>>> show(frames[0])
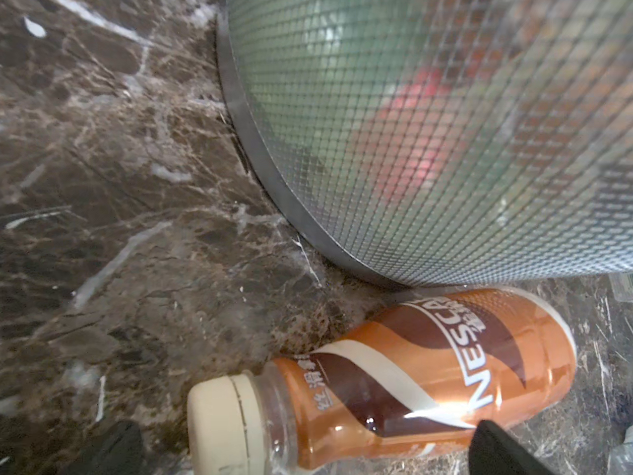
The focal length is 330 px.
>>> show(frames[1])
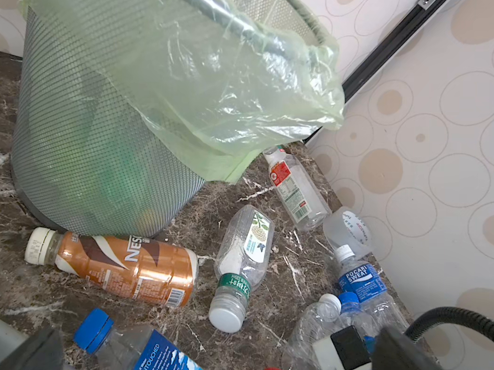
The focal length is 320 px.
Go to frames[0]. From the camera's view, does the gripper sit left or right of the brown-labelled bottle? left
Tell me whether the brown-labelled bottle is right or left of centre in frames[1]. left
